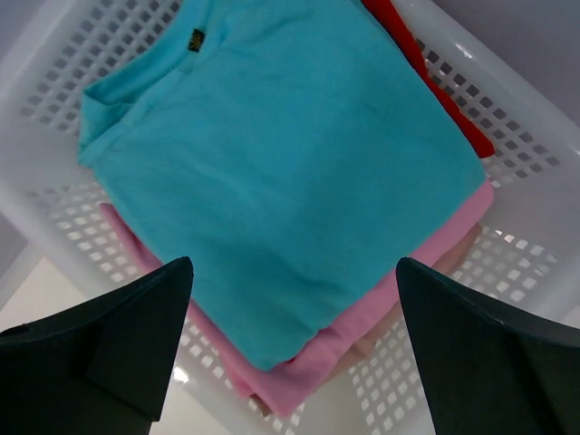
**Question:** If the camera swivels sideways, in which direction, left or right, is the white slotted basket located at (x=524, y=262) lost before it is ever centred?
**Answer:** Left

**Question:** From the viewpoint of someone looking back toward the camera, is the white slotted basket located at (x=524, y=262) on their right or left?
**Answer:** Left

